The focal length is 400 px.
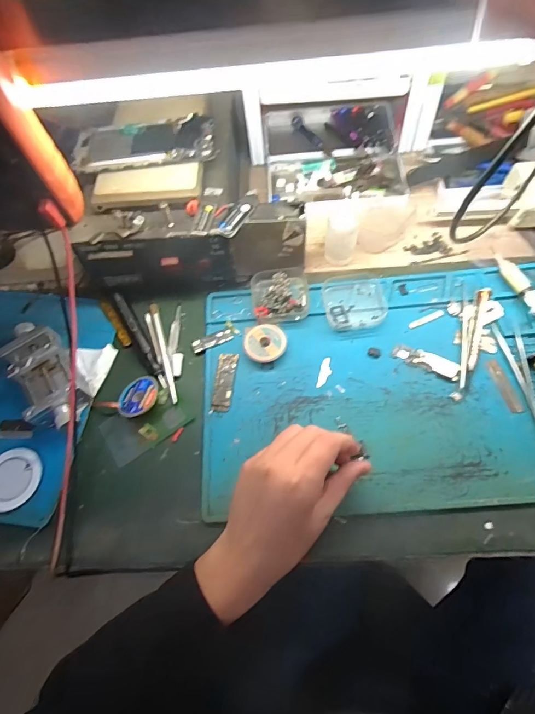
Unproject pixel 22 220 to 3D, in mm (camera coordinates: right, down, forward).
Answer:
(-198, -110, 326)

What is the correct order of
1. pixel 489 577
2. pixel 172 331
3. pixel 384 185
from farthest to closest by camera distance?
1. pixel 489 577
2. pixel 384 185
3. pixel 172 331

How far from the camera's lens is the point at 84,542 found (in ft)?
1.173

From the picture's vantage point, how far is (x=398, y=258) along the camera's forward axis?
0.481 meters

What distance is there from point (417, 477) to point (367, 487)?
0.046m

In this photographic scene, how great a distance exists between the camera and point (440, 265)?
47.3cm

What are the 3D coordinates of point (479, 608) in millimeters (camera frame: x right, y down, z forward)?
(309, 367, 588)

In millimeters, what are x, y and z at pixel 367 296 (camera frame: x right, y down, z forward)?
(112, -67, 449)

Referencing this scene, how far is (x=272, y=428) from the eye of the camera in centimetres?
39.4

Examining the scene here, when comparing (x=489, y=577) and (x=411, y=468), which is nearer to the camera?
(x=411, y=468)

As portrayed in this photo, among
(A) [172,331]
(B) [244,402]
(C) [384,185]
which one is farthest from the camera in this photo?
(C) [384,185]

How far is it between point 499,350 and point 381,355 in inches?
4.56

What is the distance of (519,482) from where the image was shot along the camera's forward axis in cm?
35.2

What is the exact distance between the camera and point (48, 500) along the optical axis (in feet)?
1.228

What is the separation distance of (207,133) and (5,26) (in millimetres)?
207

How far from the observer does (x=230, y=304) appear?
0.463 m

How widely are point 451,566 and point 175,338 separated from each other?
546mm

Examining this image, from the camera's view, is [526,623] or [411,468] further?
[526,623]

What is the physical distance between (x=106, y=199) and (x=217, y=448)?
0.277 m

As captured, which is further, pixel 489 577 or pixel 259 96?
pixel 489 577

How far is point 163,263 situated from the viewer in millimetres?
427

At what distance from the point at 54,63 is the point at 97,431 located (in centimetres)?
30.8

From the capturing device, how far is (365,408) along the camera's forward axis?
0.394 m
